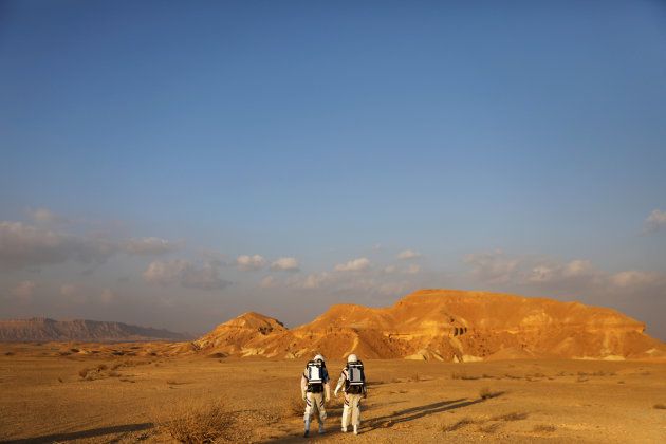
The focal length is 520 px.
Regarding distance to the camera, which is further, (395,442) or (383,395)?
(383,395)

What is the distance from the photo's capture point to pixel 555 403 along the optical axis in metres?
23.8

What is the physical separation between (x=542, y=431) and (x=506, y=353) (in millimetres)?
64030

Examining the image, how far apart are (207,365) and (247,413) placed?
3840cm

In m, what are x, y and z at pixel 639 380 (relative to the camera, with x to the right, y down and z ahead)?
(23.43, 12.10, 40.03)

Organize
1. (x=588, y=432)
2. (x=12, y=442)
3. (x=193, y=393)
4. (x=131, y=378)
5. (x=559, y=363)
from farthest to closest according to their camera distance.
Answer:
(x=559, y=363) → (x=131, y=378) → (x=193, y=393) → (x=588, y=432) → (x=12, y=442)

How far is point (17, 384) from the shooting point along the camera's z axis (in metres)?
30.9

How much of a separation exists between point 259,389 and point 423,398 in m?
9.02

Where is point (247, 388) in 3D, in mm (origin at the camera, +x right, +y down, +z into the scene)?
(-4742, 9278, 29141)

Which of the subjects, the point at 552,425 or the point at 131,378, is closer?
the point at 552,425

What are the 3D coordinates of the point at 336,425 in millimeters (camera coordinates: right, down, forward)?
(118, 6475, 16641)

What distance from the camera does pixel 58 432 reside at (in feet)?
49.2

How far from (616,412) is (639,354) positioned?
62.9m

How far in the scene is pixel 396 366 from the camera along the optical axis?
54.2 metres

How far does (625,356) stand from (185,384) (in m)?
66.5

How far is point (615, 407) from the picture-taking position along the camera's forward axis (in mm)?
22797

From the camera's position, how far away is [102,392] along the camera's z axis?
2603 cm

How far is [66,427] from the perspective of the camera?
1595cm

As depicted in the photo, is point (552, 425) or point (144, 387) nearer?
point (552, 425)

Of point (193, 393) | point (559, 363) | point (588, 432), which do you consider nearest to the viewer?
point (588, 432)

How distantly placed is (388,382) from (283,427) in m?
20.9

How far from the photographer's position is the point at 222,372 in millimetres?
43156

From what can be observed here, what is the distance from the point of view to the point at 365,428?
16.0m
